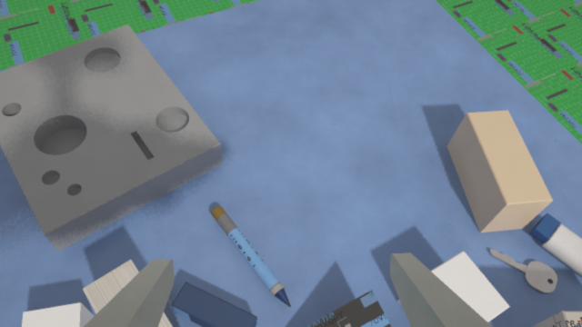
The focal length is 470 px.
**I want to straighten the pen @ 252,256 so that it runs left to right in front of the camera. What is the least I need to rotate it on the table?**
52 degrees

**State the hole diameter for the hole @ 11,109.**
0.014 m

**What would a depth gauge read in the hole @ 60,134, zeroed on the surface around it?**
0.017 m

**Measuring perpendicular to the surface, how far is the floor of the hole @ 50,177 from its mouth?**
0.006 m

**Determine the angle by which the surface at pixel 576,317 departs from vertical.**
90 degrees

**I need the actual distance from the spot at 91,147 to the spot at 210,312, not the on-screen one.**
0.151 m

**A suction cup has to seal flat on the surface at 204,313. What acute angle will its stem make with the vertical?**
1 degree

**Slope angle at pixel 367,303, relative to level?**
30 degrees

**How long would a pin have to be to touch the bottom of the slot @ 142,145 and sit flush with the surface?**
0.008 m

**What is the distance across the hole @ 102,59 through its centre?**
0.029 m

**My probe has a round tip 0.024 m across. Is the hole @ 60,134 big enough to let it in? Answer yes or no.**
yes

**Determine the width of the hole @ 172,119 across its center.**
0.026 m

